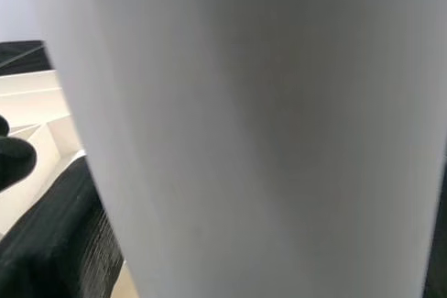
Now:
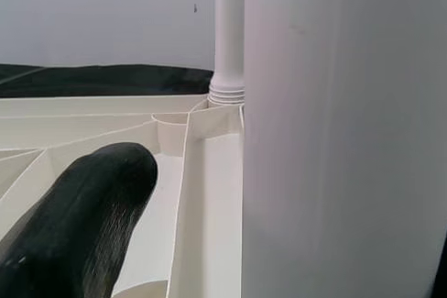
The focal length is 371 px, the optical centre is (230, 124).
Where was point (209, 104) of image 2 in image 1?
hidden
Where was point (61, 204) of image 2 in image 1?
on the gripper
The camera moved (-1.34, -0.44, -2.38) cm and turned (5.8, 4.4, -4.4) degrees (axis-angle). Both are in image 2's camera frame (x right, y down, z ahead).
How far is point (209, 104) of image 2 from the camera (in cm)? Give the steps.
In image 1: hidden, so can't triangulate
Depth ~ 39.1 cm
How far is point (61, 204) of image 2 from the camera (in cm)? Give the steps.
In image 1: it moves with the camera, so can't triangulate
Depth ~ 6.4 cm
